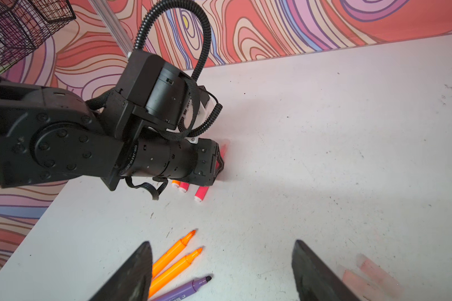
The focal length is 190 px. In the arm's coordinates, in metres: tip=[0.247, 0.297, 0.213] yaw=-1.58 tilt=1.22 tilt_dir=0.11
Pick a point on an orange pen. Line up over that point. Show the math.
Orange pen: pixel (180, 266)
Spot straight below the gripper: (271, 297)
Gap right in the image ≈ -0.128 m
Gap up in the image ≈ 0.038 m
Image right, in the arm's axes = (cos(yaw), sin(yaw)) = (cos(-1.58), sin(-1.58)) = (-0.009, -1.000)
Image up, in the arm's axes = (-sin(yaw), cos(yaw)) = (1.000, -0.009)
Move = gap right · image right + gap up · image up = -0.128 · (-0.009, -1.000) + 0.038 · (1.000, -0.009) = (0.039, 0.128) m
Target = tip + move = (0.247, 0.297) + (0.039, 0.128) = (0.286, 0.425) m
Length of the move = √(0.039² + 0.128²) = 0.134 m
Lined up before the move (within 0.02 m)? 0.134 ≥ 0.02, so no
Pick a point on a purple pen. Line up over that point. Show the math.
Purple pen: pixel (188, 289)
Spot straight below the gripper: (271, 297)
Gap right in the image ≈ -0.113 m
Gap up in the image ≈ 0.011 m
Image right, in the arm's axes = (cos(yaw), sin(yaw)) = (cos(-1.58), sin(-1.58)) = (-0.009, -1.000)
Image up, in the arm's axes = (-sin(yaw), cos(yaw)) = (1.000, -0.009)
Move = gap right · image right + gap up · image up = -0.113 · (-0.009, -1.000) + 0.011 · (1.000, -0.009) = (0.012, 0.113) m
Target = tip + move = (0.247, 0.297) + (0.012, 0.113) = (0.259, 0.410) m
Length of the move = √(0.012² + 0.113²) = 0.114 m
Lined up before the move (within 0.02 m)? 0.114 ≥ 0.02, so no
